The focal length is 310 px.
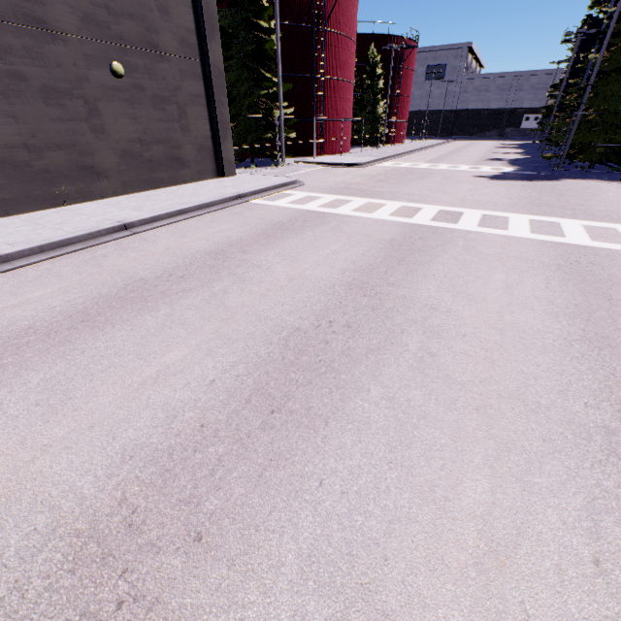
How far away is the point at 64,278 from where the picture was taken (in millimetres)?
6414

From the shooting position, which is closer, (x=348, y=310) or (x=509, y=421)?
(x=509, y=421)

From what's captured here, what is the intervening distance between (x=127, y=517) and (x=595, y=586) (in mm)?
3445

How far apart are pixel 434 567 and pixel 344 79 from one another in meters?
35.2

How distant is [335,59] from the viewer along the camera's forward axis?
87.8 ft

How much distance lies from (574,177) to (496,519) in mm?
22955

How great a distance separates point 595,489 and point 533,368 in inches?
63.3

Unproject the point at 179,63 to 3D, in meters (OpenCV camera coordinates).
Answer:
(-5.61, -10.53, 13.24)

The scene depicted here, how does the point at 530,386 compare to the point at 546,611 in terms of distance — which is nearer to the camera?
the point at 546,611

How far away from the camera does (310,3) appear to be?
2302cm

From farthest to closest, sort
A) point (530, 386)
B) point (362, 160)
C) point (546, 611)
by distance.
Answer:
point (362, 160) → point (530, 386) → point (546, 611)

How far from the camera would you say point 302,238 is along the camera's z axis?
8633 mm

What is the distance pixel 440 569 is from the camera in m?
2.21

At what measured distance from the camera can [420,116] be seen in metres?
68.9

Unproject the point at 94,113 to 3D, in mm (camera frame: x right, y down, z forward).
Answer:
(-7686, -7030, 11055)

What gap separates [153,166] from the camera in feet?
44.0

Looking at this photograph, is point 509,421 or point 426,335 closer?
point 509,421

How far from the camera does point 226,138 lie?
16141mm

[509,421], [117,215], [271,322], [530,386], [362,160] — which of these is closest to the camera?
[509,421]

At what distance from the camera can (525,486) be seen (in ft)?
8.87

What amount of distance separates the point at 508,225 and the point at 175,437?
34.9ft

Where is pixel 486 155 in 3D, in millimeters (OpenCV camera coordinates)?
(17273, -15179, 30453)

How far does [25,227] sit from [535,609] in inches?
487
